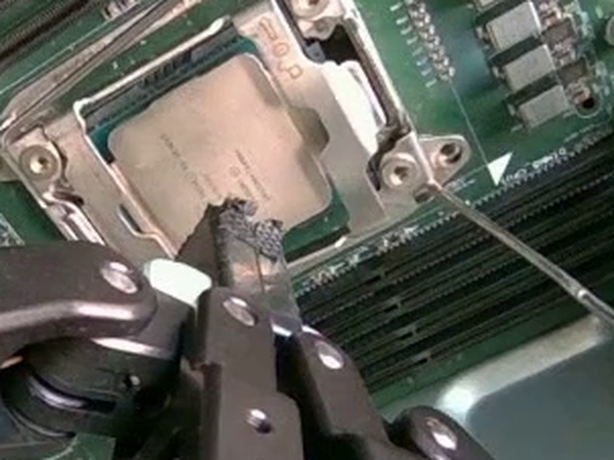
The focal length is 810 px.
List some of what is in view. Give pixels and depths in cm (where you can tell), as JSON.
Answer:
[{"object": "thin wire locking lever", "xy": [537, 259]}, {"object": "silver cpu cover", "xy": [328, 19], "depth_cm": 17.8}]

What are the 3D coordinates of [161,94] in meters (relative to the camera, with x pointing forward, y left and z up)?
(0.176, 0.032, 0.029)

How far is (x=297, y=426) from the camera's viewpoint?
0.096 m

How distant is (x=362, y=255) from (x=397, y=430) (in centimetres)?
9.4

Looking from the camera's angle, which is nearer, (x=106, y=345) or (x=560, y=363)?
(x=106, y=345)

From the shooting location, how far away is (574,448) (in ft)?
0.674

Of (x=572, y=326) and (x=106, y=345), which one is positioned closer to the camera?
(x=106, y=345)

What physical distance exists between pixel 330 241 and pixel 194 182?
0.039m

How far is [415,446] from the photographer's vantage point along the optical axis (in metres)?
0.116

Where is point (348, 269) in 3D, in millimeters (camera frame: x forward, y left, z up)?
(213, -10, -10)

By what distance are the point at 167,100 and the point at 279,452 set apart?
0.346 ft

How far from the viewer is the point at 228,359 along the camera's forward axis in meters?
0.104

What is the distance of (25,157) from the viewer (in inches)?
6.98

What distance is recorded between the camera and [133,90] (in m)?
0.180

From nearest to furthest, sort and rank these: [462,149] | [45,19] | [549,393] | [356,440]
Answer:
[356,440], [45,19], [462,149], [549,393]

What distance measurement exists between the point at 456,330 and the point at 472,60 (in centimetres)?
7.3

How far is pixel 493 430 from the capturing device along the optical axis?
0.723 ft

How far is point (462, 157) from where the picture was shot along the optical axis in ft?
0.659
